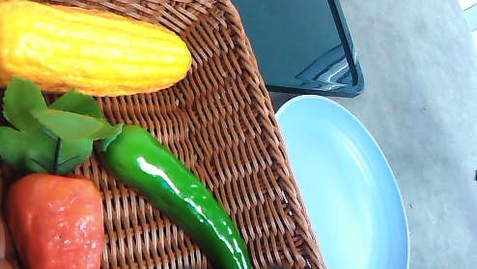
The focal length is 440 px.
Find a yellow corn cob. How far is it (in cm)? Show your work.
Location: (73, 45)
Edge pixels: (72, 89), (81, 8)
Size in pixels = √((81 − 72)² + (89 − 8)²) = 81 px
True size ≈ 4.1 cm
Distance from the camera = focal length × true size ÷ size in pixels = 440 × 4.1 ÷ 81 = 22.3 cm
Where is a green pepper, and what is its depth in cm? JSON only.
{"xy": [181, 199], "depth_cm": 25.3}
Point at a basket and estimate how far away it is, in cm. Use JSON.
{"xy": [253, 133], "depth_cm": 29.4}
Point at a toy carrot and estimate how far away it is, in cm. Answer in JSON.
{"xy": [60, 261], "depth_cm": 19.6}
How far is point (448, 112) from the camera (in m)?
0.70
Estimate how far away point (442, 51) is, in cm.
77.4
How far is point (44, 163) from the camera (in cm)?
21.0
